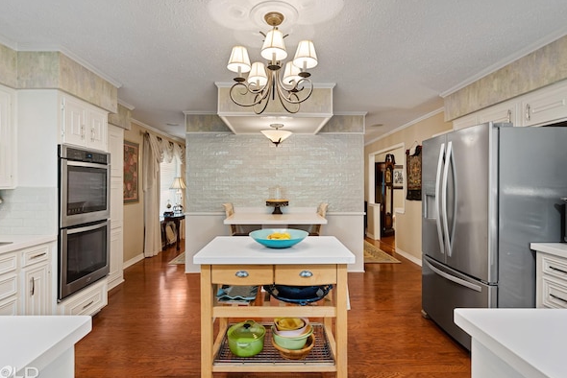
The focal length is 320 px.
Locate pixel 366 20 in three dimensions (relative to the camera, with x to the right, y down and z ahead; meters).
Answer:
(0.58, -1.17, 2.18)

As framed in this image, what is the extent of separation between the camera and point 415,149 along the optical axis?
5.39m

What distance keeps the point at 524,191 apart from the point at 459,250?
640mm

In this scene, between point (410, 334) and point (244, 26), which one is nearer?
point (244, 26)

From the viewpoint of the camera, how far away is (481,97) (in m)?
3.24

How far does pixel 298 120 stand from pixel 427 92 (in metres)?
1.62

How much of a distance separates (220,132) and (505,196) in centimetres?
379

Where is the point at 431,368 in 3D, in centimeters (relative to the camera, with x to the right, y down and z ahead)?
(105, 127, 225)

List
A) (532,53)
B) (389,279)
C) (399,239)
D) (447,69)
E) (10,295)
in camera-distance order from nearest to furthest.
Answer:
(10,295) → (532,53) → (447,69) → (389,279) → (399,239)

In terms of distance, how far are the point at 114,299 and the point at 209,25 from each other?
3162 millimetres

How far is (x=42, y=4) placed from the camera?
1.99m

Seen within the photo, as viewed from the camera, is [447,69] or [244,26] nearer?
[244,26]

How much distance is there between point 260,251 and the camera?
6.32ft

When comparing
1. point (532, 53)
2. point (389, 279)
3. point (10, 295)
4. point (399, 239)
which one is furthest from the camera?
point (399, 239)

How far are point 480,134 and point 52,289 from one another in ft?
11.8

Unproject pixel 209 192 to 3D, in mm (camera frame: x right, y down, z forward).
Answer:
(-1165, 52, 4927)

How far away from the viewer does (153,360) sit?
236 cm

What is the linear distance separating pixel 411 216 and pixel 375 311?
2777 mm

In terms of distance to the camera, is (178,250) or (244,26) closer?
(244,26)

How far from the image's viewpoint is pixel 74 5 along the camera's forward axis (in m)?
2.00

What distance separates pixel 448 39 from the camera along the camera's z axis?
2.48 m

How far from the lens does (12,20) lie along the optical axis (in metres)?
2.19

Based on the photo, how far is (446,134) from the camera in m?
2.72
